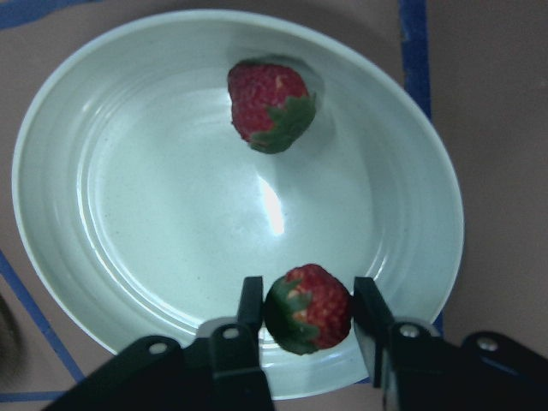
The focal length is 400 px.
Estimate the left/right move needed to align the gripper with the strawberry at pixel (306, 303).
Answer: 0.2 centimetres to the left
